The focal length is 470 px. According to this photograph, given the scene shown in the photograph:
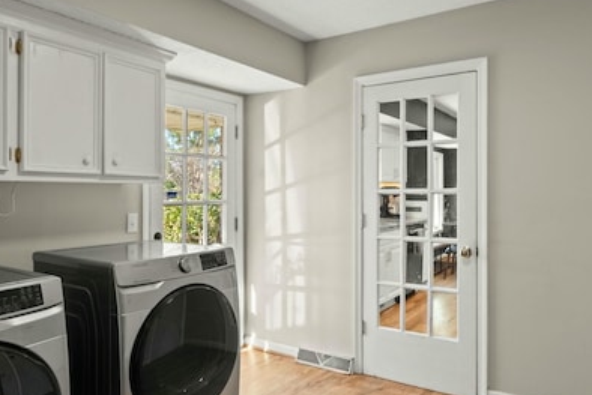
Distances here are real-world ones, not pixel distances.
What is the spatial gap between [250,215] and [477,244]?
1800 millimetres

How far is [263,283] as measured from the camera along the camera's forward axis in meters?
3.75

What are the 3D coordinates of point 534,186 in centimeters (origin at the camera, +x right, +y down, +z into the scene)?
(135, -6, 256)

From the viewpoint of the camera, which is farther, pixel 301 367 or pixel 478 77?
pixel 301 367

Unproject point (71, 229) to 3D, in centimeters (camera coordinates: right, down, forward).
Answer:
(-117, 17, 251)

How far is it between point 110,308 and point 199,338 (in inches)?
18.2

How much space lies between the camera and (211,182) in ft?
11.7

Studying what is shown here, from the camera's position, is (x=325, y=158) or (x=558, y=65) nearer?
(x=558, y=65)

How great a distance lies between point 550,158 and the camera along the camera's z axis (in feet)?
8.26

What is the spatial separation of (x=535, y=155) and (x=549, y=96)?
0.33 meters

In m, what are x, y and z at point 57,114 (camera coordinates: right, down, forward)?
(-1.03, -0.36, 2.10)

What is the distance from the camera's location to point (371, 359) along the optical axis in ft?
10.3

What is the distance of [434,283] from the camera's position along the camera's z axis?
2.90 meters

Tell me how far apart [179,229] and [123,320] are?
148 cm

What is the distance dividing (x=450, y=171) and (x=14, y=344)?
237 cm

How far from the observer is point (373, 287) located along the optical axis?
10.4 ft

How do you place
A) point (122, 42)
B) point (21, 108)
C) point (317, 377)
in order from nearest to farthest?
point (21, 108) < point (122, 42) < point (317, 377)

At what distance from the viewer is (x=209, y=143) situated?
3531 mm

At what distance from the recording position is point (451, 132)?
2.85m

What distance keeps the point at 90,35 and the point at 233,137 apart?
5.21 ft

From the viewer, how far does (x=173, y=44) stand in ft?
8.25

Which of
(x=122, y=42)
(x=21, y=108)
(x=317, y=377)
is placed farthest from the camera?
(x=317, y=377)

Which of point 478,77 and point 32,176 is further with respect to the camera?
point 478,77
